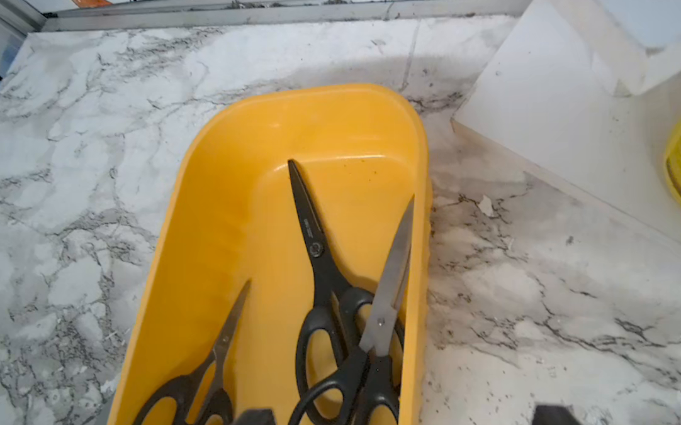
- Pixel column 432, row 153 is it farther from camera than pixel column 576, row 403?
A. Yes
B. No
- A
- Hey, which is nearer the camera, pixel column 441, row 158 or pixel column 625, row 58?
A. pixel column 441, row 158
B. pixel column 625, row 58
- B
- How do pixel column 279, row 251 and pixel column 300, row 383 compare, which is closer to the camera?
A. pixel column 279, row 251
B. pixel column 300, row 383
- B
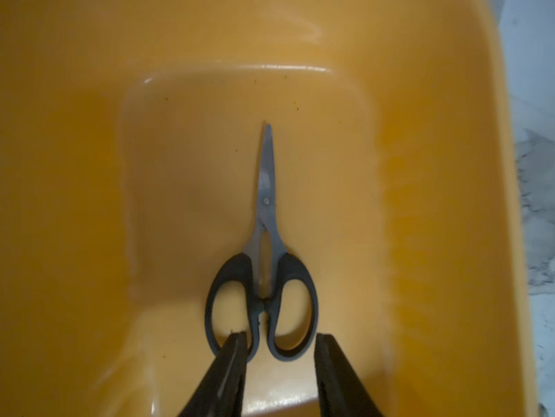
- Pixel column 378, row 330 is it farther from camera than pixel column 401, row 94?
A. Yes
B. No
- A
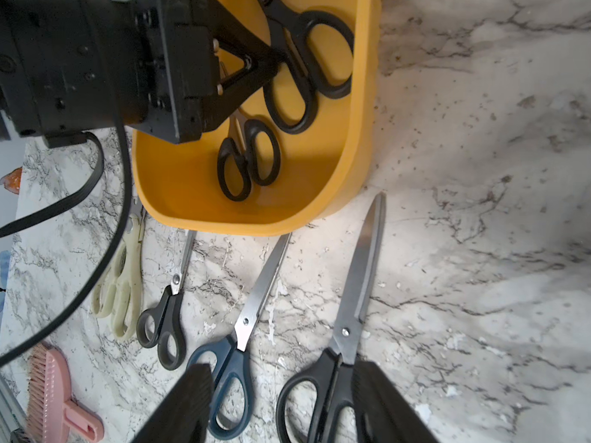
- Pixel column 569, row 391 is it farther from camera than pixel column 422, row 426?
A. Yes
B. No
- A
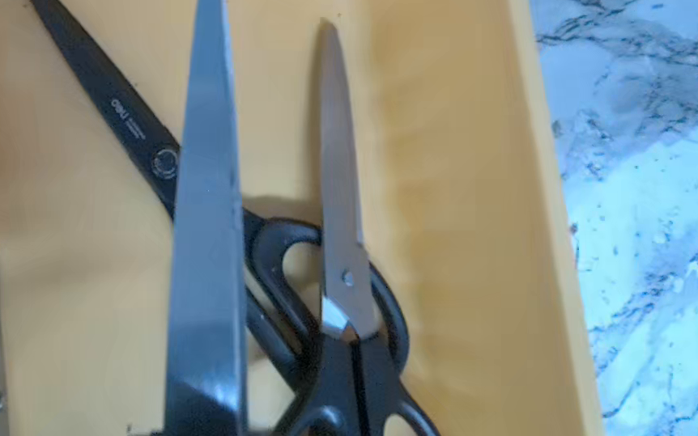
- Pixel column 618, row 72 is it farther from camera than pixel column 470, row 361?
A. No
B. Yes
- B
